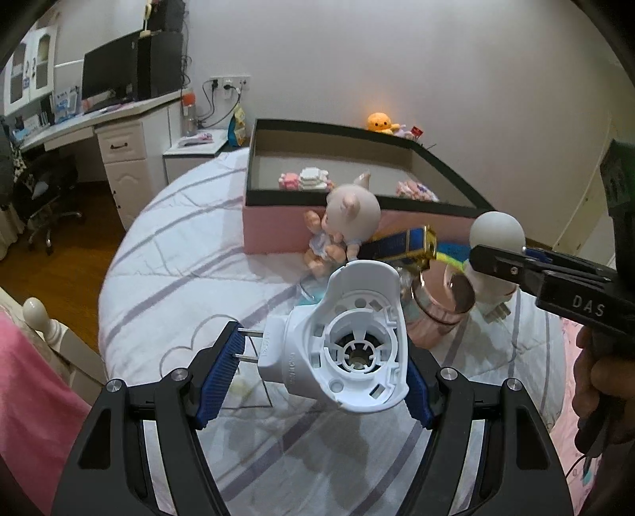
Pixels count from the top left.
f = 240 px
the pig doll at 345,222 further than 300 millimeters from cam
No.

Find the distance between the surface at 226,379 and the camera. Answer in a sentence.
In camera coordinates, the surface at 226,379 has a depth of 84 millimeters.

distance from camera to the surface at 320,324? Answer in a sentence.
From the lens, the surface at 320,324 is about 89 millimeters away.

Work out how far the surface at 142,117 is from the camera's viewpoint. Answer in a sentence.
The surface at 142,117 has a depth from the camera of 712 millimeters.

